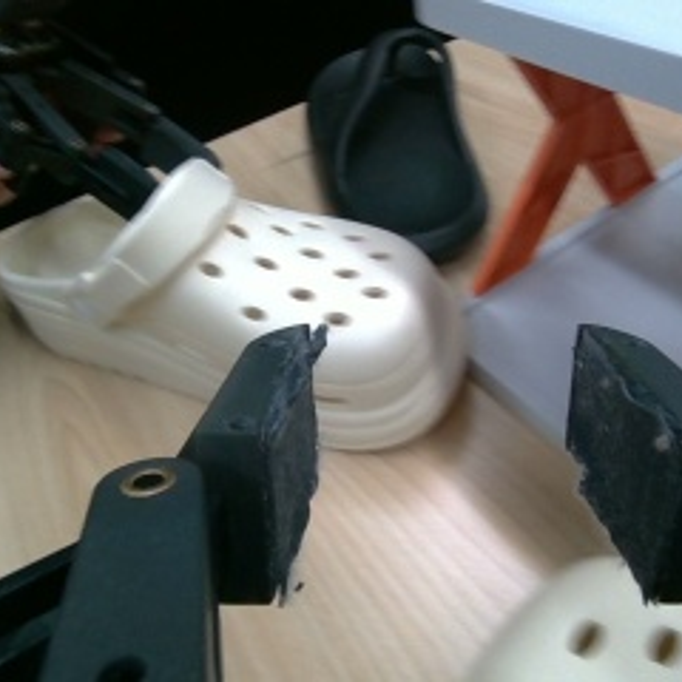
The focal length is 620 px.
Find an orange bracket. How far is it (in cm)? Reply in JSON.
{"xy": [589, 140], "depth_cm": 30.5}
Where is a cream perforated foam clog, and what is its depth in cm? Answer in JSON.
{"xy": [149, 291], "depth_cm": 25.6}
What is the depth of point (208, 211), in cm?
26.1
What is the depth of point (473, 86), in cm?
50.6
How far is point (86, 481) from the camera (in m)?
0.286
